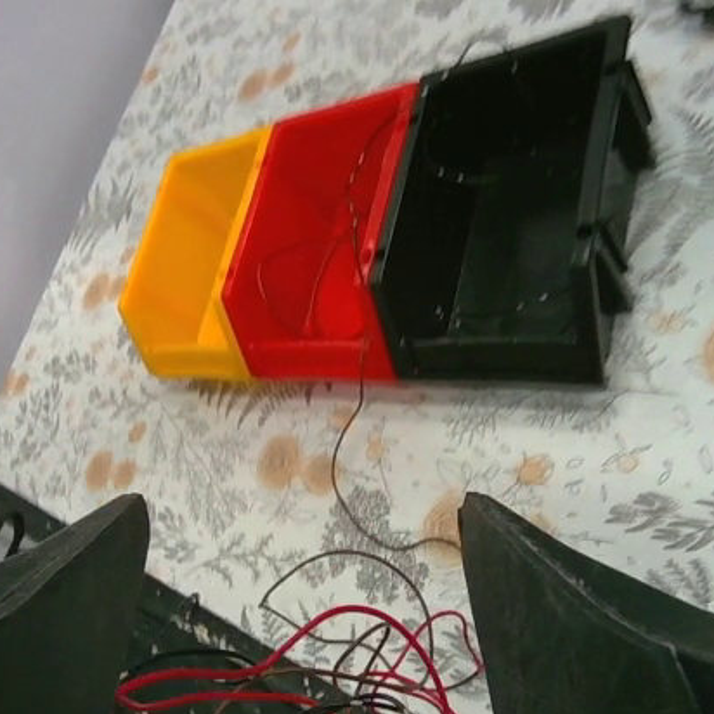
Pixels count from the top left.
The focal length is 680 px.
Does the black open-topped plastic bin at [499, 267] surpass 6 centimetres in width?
Yep.
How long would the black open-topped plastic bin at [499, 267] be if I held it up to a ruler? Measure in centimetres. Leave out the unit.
17.8
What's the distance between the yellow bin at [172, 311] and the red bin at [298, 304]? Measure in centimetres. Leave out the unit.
12.4
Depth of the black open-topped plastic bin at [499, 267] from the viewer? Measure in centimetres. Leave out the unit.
41.5
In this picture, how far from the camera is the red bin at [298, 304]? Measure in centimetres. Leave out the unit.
49.8
